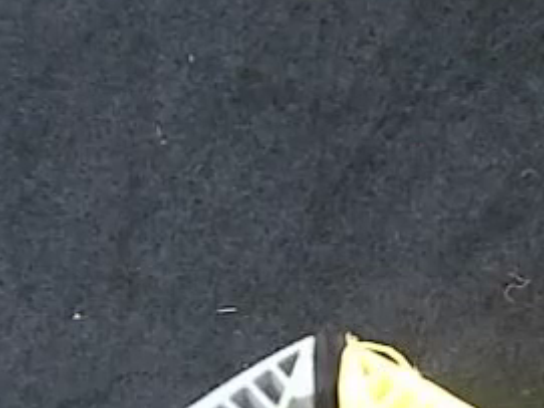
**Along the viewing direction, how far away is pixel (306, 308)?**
approx. 15.8 cm

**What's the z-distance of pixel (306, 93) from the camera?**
approx. 17.2 cm

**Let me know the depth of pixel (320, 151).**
approx. 16.8 cm

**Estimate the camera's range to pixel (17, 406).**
approx. 15.8 cm

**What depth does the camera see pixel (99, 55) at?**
approx. 18.0 cm

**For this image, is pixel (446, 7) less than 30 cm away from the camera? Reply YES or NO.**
YES

